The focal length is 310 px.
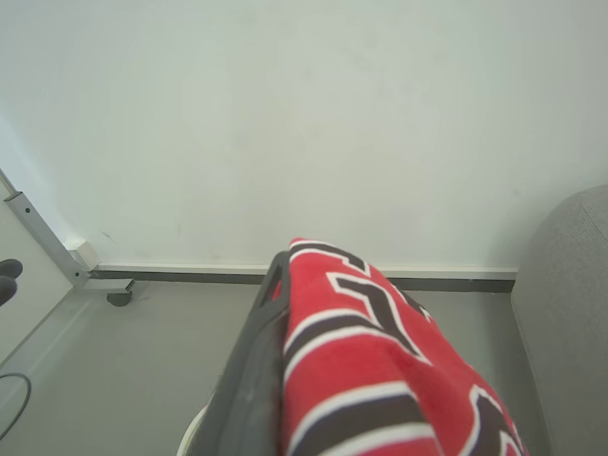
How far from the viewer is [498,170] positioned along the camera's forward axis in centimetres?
55.2

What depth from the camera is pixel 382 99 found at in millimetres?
542

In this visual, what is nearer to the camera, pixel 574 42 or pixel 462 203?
pixel 574 42

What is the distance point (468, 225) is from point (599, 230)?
0.275m

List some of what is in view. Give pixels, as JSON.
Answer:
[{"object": "jersey", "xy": [370, 361]}]

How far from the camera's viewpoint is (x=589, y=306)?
1.045 feet

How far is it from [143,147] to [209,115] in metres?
0.199

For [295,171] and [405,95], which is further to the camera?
[295,171]

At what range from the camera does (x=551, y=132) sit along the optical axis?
0.500 metres

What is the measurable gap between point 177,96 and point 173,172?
17.5 cm

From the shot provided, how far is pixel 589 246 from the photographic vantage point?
35.0cm

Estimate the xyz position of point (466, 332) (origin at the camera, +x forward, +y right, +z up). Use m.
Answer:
(0.616, 0.335, -0.214)

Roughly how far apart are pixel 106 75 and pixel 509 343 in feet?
3.166

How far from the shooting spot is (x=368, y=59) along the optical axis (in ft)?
1.699

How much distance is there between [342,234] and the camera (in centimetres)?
71.0

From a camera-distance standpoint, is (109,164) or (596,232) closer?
(596,232)

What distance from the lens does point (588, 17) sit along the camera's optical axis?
416 millimetres

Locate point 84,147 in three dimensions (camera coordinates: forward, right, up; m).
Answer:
(0.765, -0.533, 0.195)
